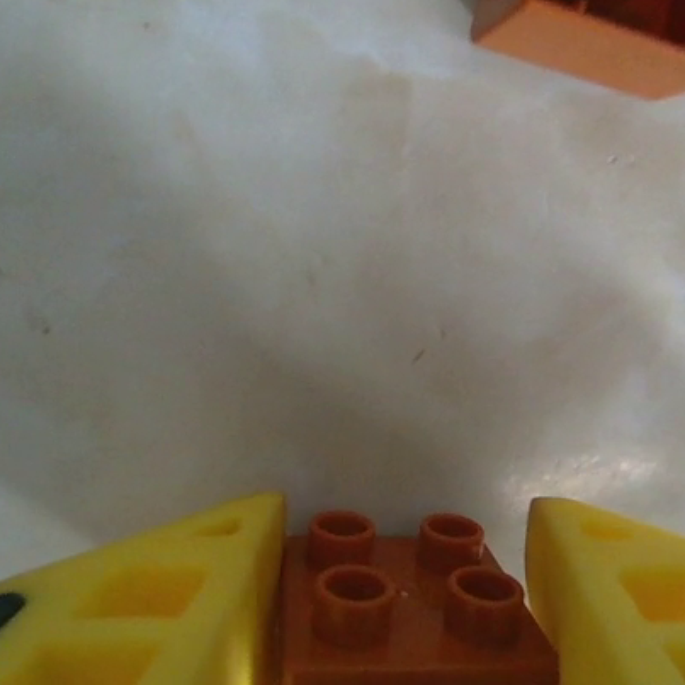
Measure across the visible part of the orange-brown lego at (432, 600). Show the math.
Actual size ≈ 2.9 cm
Endpoints: (281, 600), (522, 600)
Size in the image = 522 - 281 = 241 px
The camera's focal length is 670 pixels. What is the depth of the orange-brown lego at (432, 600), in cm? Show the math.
Distance from the camera = focal length · actual size / size in the image = 670 · 2.9 / 241 = 8.1 cm
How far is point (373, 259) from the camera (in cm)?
9.9
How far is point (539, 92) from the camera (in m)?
0.103
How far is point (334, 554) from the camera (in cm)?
8.8
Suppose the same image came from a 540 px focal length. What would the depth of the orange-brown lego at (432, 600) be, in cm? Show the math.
Distance from the camera = focal length · actual size / size in the image = 540 · 2.9 / 241 = 6.5 cm
